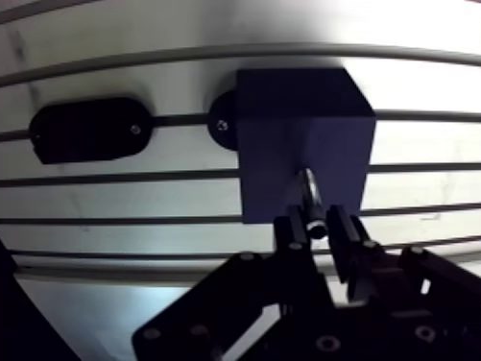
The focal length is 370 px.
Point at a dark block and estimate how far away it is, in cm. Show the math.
Location: (305, 111)
Edges: (238, 146), (371, 145)
Apparent size = sqrt((371 - 238)^2 + (146 - 145)^2) = 133 px
Actual size: about 7.2 cm
Depth = focal length * actual size / apparent size = 370 * 7.2 / 133 = 20.0 cm
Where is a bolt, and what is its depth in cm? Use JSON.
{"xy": [151, 333], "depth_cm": 9.2}
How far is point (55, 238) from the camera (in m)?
0.342
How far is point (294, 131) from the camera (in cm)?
18.9
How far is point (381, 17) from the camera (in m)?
0.214
